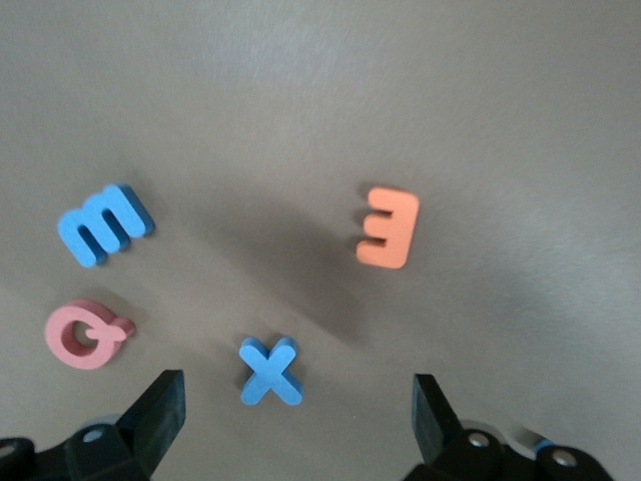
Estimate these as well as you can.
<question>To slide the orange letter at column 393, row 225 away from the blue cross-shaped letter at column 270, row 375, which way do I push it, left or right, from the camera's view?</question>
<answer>right</answer>
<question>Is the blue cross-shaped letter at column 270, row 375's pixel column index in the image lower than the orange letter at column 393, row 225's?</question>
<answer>yes</answer>
